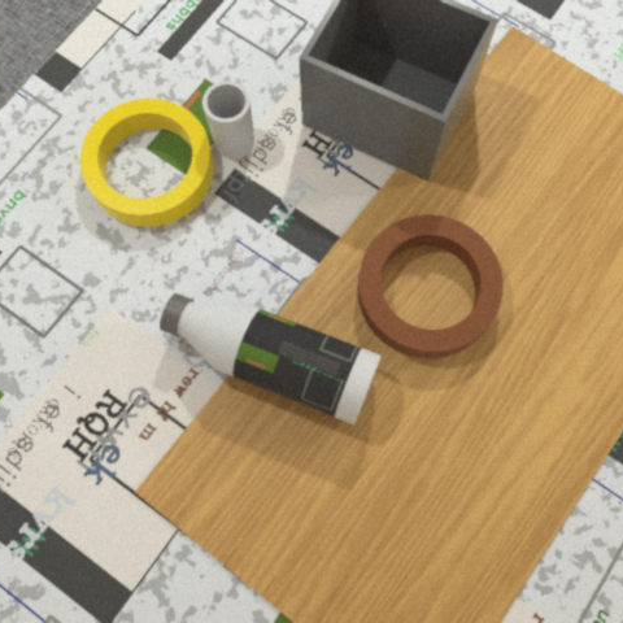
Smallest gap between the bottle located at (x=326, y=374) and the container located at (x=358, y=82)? 6.3 inches.
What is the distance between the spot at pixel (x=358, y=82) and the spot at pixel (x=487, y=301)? 7.4 inches.
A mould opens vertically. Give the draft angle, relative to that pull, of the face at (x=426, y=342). 90 deg.
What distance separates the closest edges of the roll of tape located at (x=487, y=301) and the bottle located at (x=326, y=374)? 0.7 inches.
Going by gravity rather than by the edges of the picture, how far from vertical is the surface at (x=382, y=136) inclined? 0 deg.
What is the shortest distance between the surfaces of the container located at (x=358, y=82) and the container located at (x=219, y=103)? 1.6 inches.
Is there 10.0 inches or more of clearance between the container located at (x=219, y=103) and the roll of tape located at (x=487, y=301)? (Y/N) N.
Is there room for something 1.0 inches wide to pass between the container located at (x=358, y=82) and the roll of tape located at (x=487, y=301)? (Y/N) Y.
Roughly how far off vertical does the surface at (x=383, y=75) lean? 90 deg.
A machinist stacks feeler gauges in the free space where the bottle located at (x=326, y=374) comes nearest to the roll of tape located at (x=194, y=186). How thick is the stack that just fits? 2.8 inches.
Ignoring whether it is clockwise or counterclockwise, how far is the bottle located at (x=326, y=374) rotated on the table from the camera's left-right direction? 22 deg.
